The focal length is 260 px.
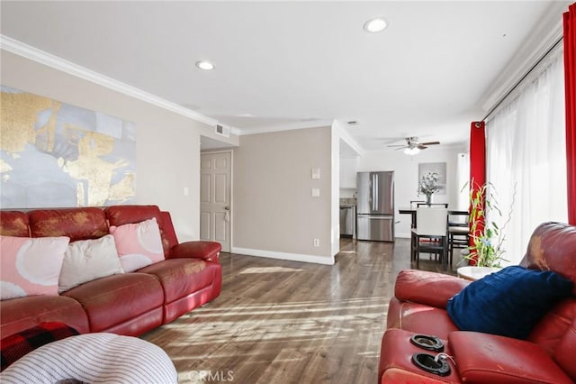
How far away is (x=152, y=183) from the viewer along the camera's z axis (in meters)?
3.36

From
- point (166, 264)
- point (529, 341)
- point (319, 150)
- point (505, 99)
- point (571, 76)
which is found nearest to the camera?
point (529, 341)

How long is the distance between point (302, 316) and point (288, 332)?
0.32 metres

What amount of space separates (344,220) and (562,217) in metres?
5.18

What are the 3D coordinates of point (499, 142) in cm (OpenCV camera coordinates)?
(272, -63, 339)

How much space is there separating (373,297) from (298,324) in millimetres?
1075

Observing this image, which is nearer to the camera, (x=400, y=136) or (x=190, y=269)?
(x=190, y=269)

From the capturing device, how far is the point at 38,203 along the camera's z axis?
7.52 feet

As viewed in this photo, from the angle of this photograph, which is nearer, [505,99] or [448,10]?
[448,10]

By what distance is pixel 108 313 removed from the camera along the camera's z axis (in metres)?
1.74

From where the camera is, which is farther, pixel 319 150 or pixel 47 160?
pixel 319 150

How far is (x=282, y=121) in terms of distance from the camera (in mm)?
4430

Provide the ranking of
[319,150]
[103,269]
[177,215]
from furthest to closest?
[319,150] > [177,215] > [103,269]

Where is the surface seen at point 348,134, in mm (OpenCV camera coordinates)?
(1239, -1166, 5375)

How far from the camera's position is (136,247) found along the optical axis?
241 centimetres

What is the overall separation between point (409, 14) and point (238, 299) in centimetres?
293

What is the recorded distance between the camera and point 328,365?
1739 millimetres

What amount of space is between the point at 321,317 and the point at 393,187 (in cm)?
495

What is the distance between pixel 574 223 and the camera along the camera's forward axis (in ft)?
5.17

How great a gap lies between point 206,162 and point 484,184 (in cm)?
492

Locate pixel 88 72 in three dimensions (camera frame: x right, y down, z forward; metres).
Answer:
(-2.02, -1.21, 2.67)

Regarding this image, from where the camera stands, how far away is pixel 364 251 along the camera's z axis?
5.32 metres

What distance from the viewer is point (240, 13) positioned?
1826 mm
